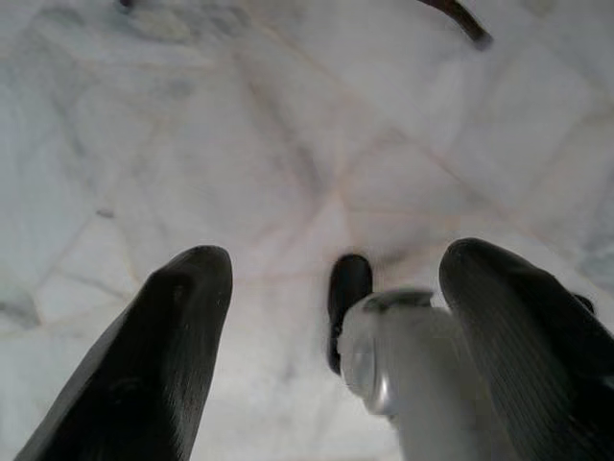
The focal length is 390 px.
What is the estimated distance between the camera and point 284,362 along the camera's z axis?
2.145 ft

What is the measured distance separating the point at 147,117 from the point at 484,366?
71.9 centimetres

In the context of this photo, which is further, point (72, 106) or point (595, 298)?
point (72, 106)

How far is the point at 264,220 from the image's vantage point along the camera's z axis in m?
0.661

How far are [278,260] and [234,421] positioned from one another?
28.3cm

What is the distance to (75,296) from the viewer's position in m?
0.681

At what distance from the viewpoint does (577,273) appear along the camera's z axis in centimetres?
62.8

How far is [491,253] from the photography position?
0.290 feet

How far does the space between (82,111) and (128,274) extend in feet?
0.999

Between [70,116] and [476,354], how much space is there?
0.804 meters

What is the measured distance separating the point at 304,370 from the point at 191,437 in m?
0.611

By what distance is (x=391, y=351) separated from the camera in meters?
0.254

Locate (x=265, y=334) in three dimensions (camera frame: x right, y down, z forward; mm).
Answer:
(-77, 177, 657)

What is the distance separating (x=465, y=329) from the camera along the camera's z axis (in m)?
0.092

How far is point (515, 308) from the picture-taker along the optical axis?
0.070 m

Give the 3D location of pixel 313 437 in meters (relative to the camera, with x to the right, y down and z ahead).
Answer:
(0.004, 0.348, 0.650)

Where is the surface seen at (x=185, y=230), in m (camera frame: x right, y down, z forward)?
(-0.216, 0.001, 0.670)

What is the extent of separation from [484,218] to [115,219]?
63.0 cm

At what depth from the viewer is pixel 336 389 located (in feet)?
2.125
